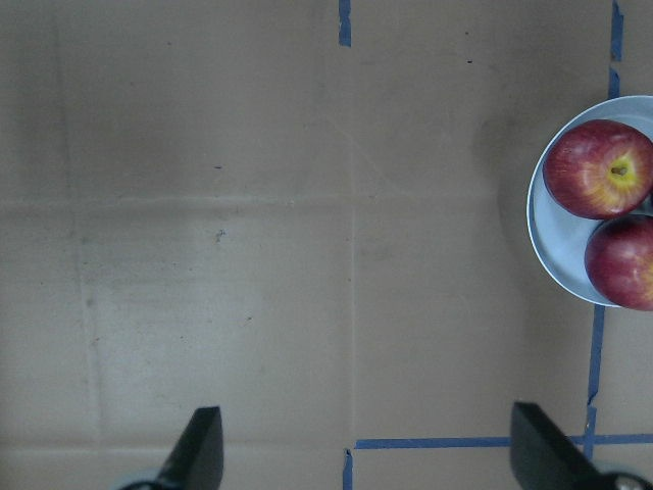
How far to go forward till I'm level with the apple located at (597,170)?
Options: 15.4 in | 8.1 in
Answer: 8.1 in
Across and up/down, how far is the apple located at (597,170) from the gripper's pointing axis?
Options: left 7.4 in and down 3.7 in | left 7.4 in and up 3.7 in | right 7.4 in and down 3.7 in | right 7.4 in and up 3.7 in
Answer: right 7.4 in and up 3.7 in
